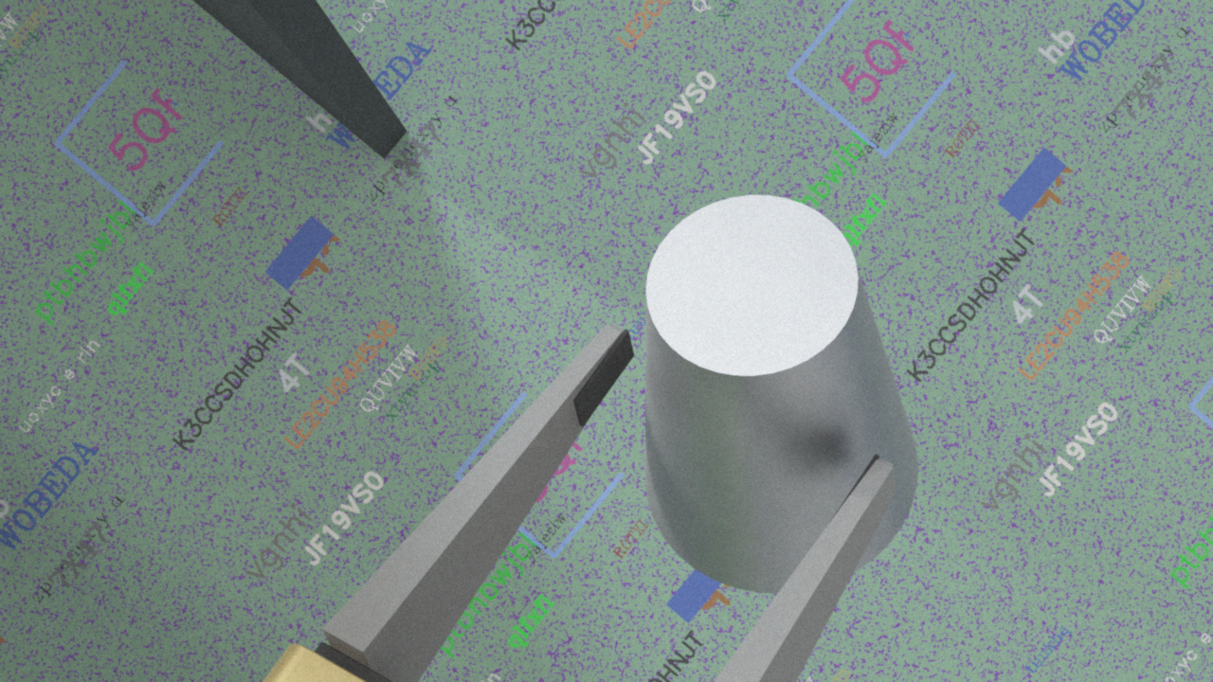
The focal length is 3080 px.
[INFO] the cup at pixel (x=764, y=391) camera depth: 74.9 centimeters.
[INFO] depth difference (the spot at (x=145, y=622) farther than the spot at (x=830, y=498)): 89.9 centimeters.
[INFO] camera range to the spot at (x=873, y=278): 169.4 centimeters.
